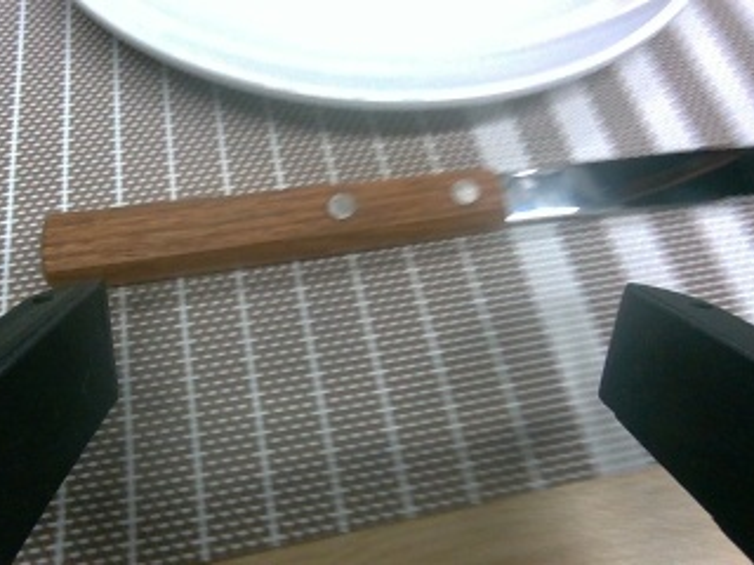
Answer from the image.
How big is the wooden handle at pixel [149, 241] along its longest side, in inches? about 3.9 inches
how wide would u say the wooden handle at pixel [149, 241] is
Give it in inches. about 0.6 inches
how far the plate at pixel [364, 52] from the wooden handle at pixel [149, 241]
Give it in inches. about 3.0 inches
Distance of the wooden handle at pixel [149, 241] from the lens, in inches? about 4.2 inches
